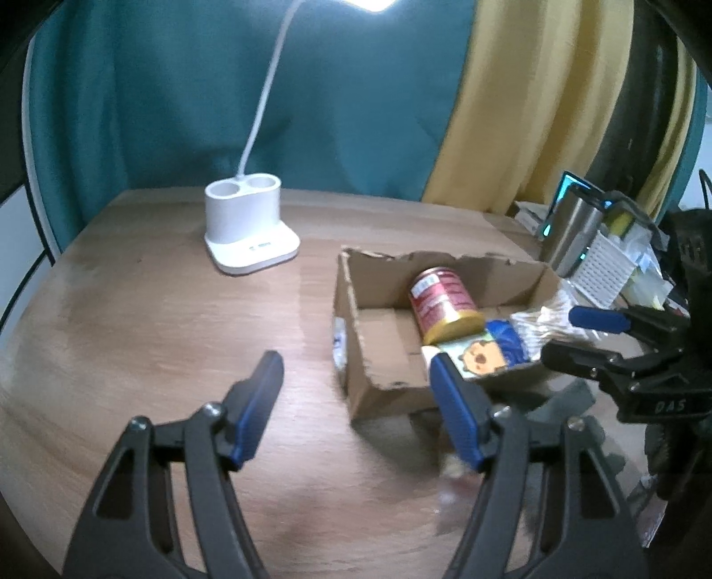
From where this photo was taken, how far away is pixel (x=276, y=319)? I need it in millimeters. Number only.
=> 238
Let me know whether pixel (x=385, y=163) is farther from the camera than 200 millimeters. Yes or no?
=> Yes
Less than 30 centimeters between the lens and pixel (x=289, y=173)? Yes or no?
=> No
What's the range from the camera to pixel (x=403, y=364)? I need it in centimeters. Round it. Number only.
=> 22
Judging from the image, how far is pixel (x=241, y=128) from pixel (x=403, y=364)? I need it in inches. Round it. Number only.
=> 16
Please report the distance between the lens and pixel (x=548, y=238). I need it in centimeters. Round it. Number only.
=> 40
